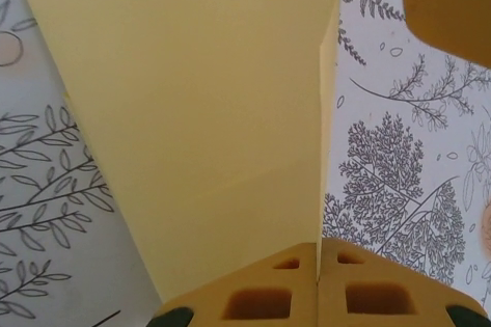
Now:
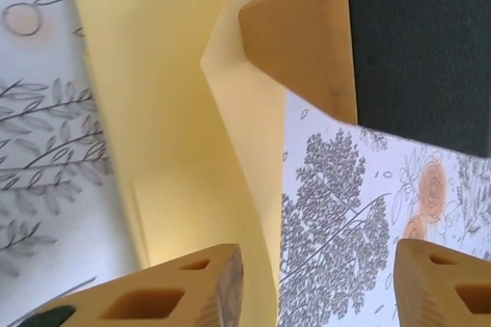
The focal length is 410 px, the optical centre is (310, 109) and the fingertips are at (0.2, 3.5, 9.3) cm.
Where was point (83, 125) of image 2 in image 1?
[84, 150]
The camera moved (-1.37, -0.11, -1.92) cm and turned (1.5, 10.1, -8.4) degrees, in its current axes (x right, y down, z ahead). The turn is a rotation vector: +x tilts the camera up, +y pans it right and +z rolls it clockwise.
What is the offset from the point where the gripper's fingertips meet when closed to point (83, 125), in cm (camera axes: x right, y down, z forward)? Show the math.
Same point in image 1: (84, 150)
Lens distortion: small
Without the rotation = (84, 150) rotated by (-1.5, -10.1, 8.4) degrees = (-27, 123)
Parallax in x = -27 − 83 = -110 px
Pixels from centre = -27 − 310 = -337 px
Depth = (focal length × move right − pixels from centre × move ahead) / parallax = (410 × (-1.37) − (-337) × (-1.92)) / (-110) = (-561.7 − 647.04) / (-110) = -1208.74 / (-110) = 11.0 cm
Right of the camera = (x − centre x) × depth / focal length = (83 − 310) × 11.0 / 410 = -6.1 cm
Down from the camera = (y − centre y) × depth / focal length = (125 − 109) × 11.0 / 410 = 0.4 cm
From the fingertips = (right, down, depth) − fingertips = (-6.1, 0.4, 11.0) − (0.2, 3.5, 9.3) = (-6.3, -3.1, 1.7) cm
Between the fingers? no
